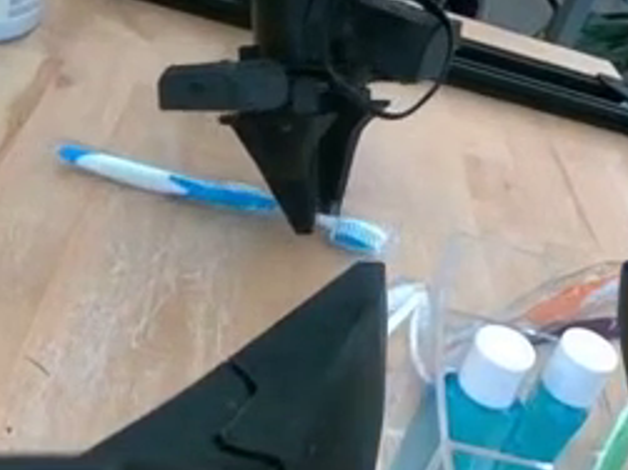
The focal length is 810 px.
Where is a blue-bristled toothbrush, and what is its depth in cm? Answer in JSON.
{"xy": [356, 236], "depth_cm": 46.8}
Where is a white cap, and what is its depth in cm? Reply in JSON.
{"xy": [501, 358], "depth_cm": 27.4}
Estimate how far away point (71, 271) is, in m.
0.378
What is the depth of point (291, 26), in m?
0.399
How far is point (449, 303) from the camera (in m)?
0.449
